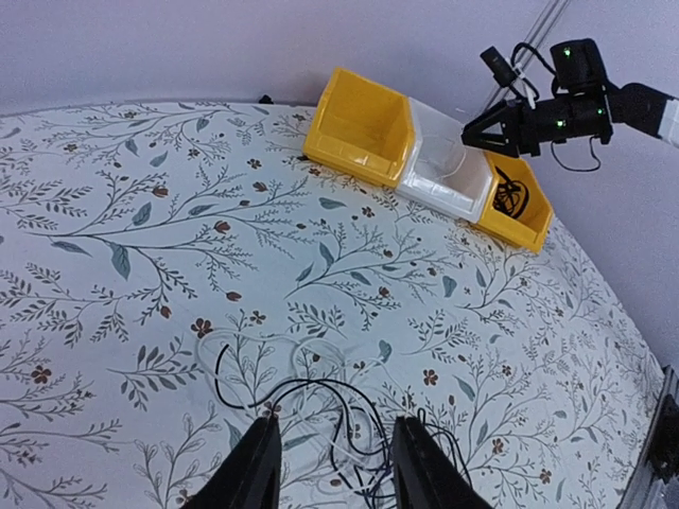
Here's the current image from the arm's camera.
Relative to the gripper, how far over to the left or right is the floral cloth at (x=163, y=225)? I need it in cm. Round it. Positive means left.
+16
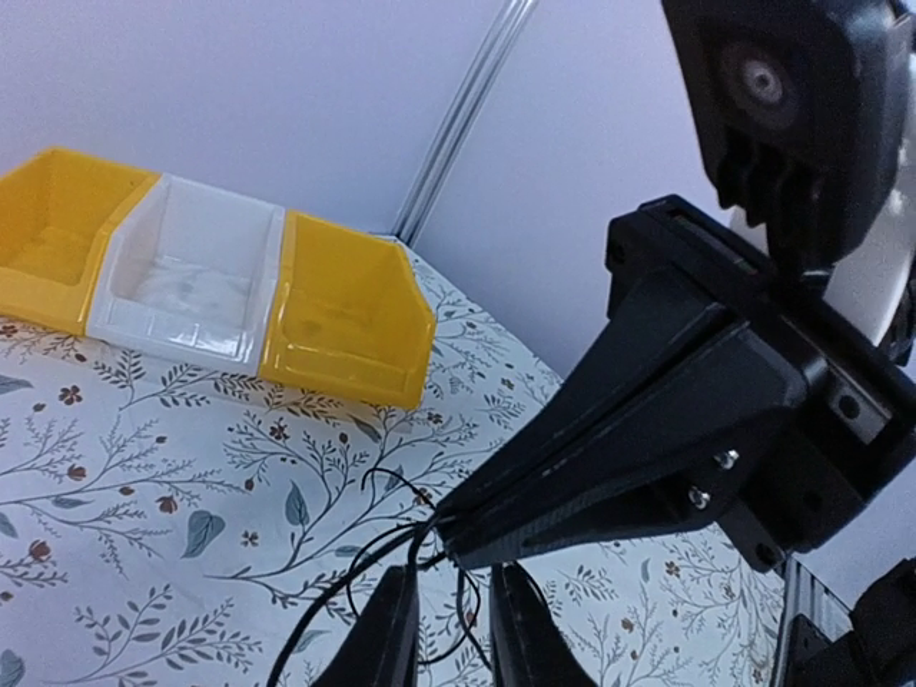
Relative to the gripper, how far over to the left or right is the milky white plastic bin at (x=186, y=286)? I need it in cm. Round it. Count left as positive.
+23
